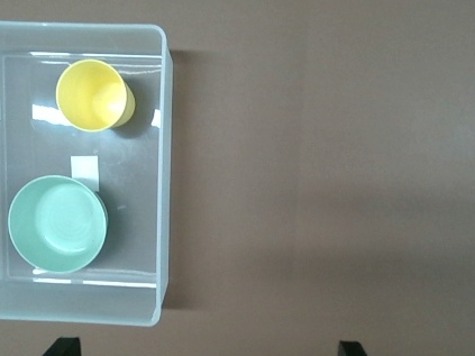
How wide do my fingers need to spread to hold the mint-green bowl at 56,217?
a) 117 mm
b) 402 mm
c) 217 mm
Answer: a) 117 mm
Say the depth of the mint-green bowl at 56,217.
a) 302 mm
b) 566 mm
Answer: b) 566 mm
